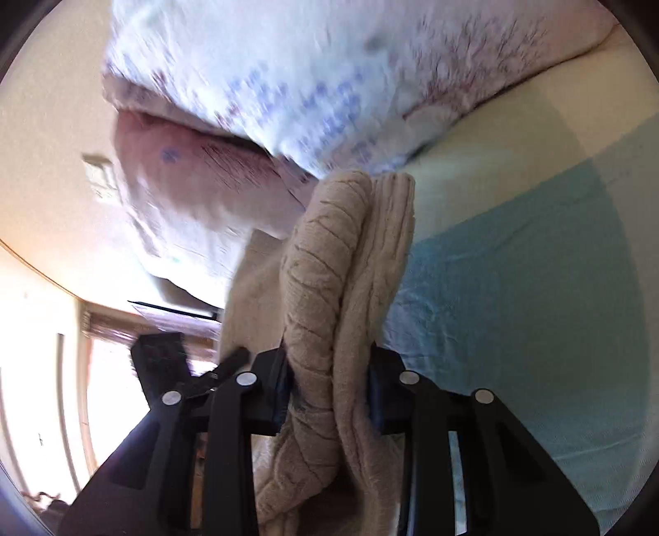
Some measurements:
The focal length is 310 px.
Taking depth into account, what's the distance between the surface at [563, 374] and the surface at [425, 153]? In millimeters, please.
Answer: Just about 220 mm.
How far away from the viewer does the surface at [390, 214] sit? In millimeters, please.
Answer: It's 97 mm away.
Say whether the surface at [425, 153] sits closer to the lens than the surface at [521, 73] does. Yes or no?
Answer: no
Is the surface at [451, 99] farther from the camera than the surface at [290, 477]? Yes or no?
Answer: yes
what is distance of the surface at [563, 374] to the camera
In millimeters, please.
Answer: Maybe 132 mm.
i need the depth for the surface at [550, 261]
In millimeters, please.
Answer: 150 mm or so.
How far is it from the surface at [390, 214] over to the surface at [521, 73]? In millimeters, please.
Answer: Somewhere around 197 mm.
